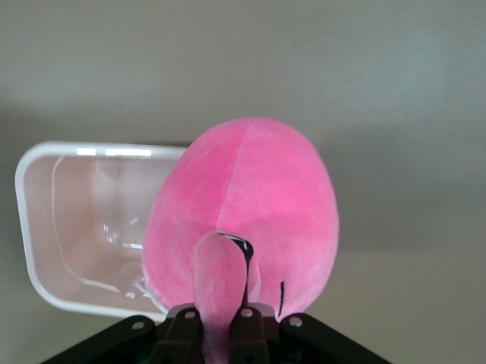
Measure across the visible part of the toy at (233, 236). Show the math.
Physical size: about 15.2 cm
Endpoints: (156, 299), (324, 165)
Apparent size = sqrt((324 - 156)^2 + (299 - 165)^2) = 215 px
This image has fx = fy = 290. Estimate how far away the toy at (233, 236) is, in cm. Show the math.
Distance = focal length * physical size / apparent size = 290 * 15.2 / 215 = 20.5 cm
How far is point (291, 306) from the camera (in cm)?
17.2
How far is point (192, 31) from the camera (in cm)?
44.7
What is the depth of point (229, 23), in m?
0.437
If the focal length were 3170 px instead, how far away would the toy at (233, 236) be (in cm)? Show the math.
Distance = focal length * physical size / apparent size = 3170 * 15.2 / 215 = 224.1 cm
